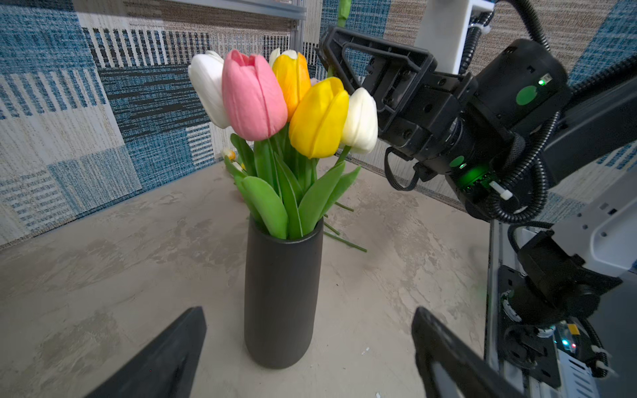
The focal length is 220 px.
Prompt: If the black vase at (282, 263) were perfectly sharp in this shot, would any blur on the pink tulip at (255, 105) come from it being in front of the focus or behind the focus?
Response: in front of the focus

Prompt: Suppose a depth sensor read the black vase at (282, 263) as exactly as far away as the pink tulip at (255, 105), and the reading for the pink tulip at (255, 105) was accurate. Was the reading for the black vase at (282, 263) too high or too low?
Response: too low

